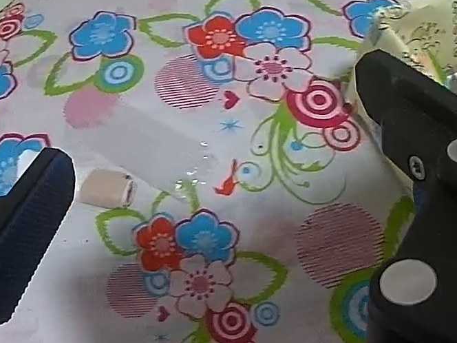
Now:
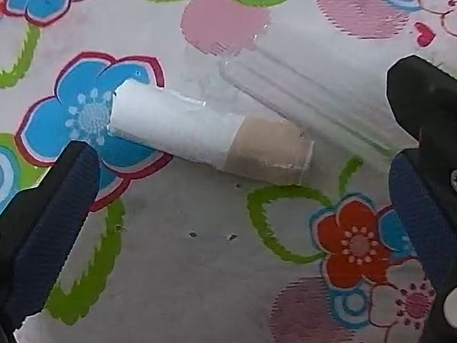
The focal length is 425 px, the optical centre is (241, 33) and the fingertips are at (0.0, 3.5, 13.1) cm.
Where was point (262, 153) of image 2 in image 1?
[101, 191]
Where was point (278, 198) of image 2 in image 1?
[114, 216]
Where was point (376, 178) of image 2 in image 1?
[178, 202]
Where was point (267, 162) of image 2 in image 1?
[104, 196]
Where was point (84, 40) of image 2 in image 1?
[5, 125]
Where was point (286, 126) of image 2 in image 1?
[118, 173]
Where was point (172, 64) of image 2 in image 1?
[56, 137]
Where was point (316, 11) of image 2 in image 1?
[153, 91]
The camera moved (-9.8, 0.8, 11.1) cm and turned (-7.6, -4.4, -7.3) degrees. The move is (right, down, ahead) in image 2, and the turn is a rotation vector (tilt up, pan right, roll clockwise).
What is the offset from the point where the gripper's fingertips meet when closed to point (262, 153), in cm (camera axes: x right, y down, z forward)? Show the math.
In image 1: (101, 191)
Lens distortion: too large to triangulate
Depth ≈ 17.8 cm
Right of the camera ≈ 0.9 cm
Down from the camera ≈ 5.2 cm
Offset = (right, down, depth) - fingertips = (0.9, 5.2, 17.8) - (0.0, 3.5, 13.1) = (0.9, 1.7, 4.7) cm
Between the fingers? no
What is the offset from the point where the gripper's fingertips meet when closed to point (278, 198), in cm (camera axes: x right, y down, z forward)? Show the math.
In image 1: (114, 216)
Lens distortion: too large to triangulate
Depth ≈ 17.9 cm
Right of the camera ≈ 1.6 cm
Down from the camera ≈ 7.3 cm
Offset = (right, down, depth) - fingertips = (1.6, 7.3, 17.9) - (0.0, 3.5, 13.1) = (1.6, 3.8, 4.8) cm
Between the fingers? no
